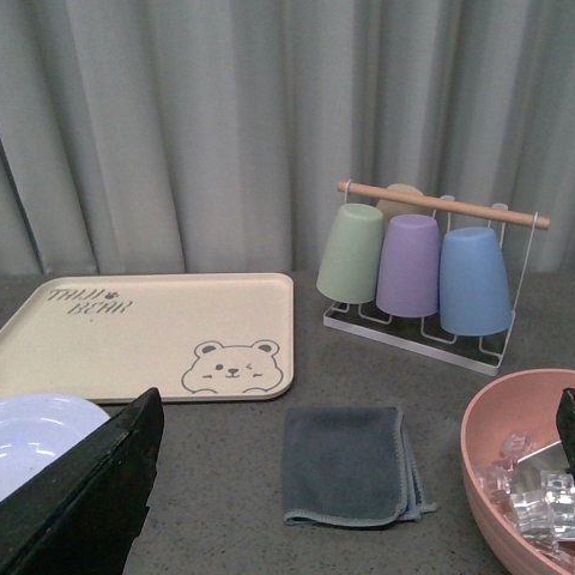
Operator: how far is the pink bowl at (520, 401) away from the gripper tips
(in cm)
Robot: Approximately 37.2 cm.
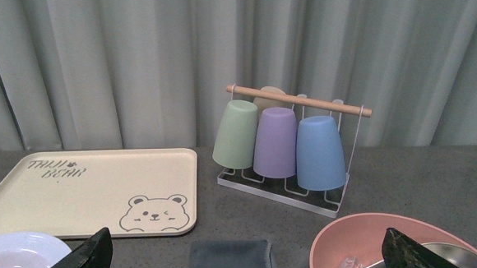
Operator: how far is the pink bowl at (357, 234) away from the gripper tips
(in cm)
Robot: Approximately 37.4 cm.
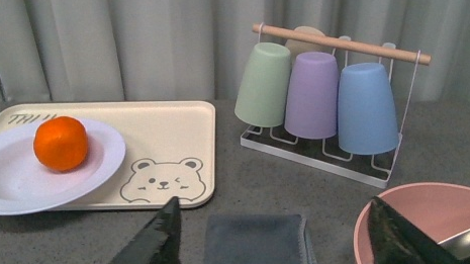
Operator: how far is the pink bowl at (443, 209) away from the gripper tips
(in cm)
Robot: Approximately 39.4 cm.
